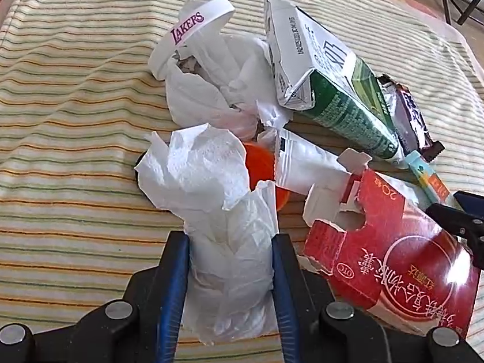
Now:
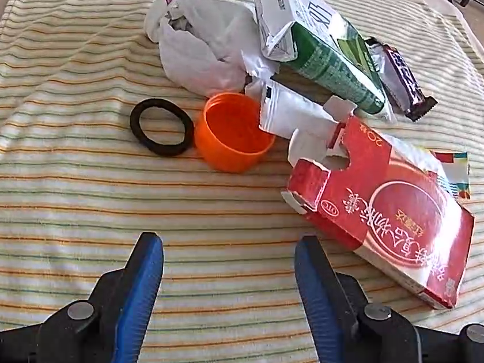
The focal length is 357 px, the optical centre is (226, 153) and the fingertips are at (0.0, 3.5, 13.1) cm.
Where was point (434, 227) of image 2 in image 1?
[443, 278]
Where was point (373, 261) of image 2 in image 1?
[385, 318]
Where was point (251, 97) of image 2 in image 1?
[263, 147]
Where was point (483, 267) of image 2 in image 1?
out of view
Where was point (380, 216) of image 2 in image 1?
[394, 274]
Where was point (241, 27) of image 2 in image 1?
[255, 71]
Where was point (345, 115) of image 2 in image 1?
[360, 168]
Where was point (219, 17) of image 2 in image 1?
[231, 59]
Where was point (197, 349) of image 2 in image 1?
out of view
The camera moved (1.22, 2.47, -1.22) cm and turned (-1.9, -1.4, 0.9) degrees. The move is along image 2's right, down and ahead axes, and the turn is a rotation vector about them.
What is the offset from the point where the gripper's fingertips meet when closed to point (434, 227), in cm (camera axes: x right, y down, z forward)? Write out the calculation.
In image 1: (443, 278)
Lens distortion: too large to triangulate
Depth ≈ 20.3 cm
Right of the camera ≈ 13.7 cm
Down from the camera ≈ 4.9 cm
Offset = (right, down, depth) - fingertips = (13.7, 4.9, 20.3) - (0.0, 3.5, 13.1) = (13.7, 1.4, 7.2) cm
Is that point where the fingertips would close? no
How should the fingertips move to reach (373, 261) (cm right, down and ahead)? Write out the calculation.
In image 1: (385, 318)
Lens distortion: too large to triangulate
Depth ≈ 18.5 cm
Right of the camera ≈ 8.4 cm
Down from the camera ≈ 6.2 cm
Offset = (right, down, depth) - fingertips = (8.4, 6.2, 18.5) - (0.0, 3.5, 13.1) = (8.4, 2.7, 5.4) cm
Is that point where the fingertips would close? no
